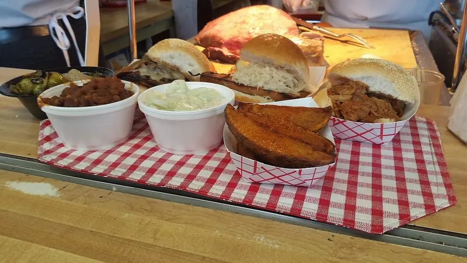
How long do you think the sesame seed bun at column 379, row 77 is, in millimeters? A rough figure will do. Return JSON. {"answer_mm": 101}
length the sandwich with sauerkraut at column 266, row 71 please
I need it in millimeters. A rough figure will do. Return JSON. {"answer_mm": 151}
